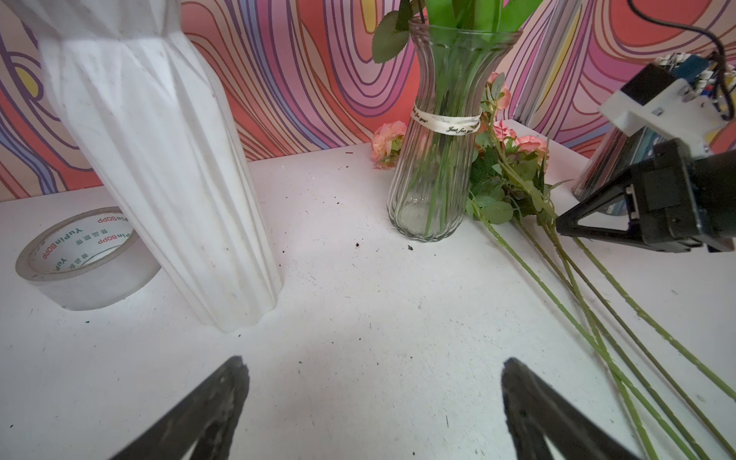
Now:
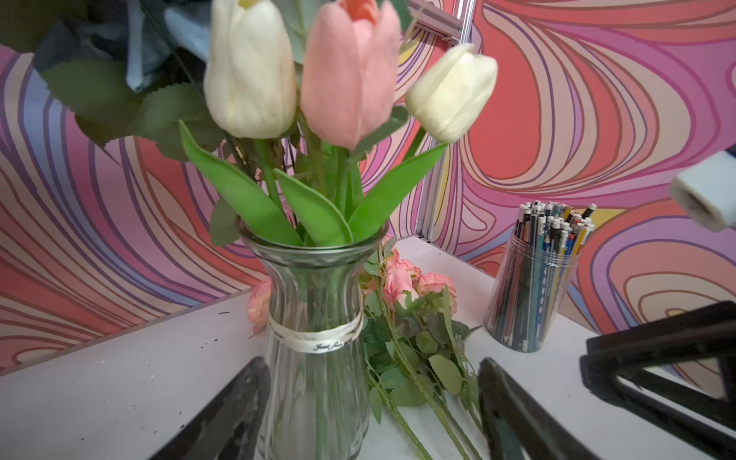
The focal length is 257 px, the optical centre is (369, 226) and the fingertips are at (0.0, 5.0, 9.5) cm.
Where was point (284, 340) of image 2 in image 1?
[426, 123]
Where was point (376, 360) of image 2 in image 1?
[475, 185]
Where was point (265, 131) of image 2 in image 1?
out of view
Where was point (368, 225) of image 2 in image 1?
[517, 15]
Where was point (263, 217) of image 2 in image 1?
[441, 7]
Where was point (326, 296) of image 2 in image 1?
[464, 86]
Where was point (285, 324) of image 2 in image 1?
[429, 109]
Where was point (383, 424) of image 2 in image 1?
[471, 227]
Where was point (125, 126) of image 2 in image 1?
out of view
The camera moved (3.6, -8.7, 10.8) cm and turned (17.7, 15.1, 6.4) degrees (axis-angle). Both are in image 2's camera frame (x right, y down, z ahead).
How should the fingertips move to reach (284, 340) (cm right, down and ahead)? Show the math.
Match in image 1: (426, 123)
Lens distortion: small, but non-square pixels can throw off triangulation
Depth ≈ 17.6 cm
Right of the camera ≈ -5.8 cm
Down from the camera ≈ 7.3 cm
From the fingertips = (right, down, depth) − fingertips = (-5.8, 7.3, 17.6) − (0.0, 5.0, 9.5) = (-5.8, 2.3, 8.1) cm
If I closed now, would that point be between the fingertips? no
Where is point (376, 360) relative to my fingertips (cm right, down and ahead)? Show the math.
Match in image 1: (475, 185)
Lens distortion: small, but non-square pixels can throw off triangulation
Depth ≈ 29.8 cm
Right of the camera ≈ 0.8 cm
Down from the camera ≈ 14.5 cm
From the fingertips = (right, down, depth) − fingertips = (0.8, 14.5, 29.8) − (0.0, 5.0, 9.5) = (0.8, 9.5, 20.3) cm
If I closed now, would that point be between the fingertips? no
